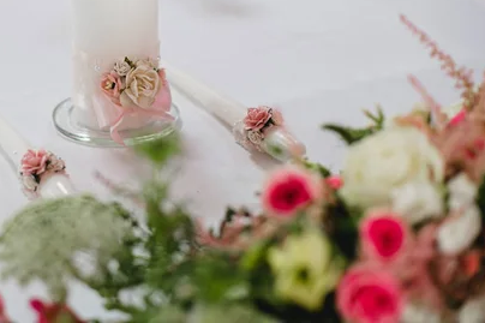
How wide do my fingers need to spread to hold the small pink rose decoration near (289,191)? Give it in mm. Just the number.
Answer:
33
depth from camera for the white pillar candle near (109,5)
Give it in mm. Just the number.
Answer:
1062
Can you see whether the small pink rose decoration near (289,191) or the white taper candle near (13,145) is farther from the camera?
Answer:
white taper candle
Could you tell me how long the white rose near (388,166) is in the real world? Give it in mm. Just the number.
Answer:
57
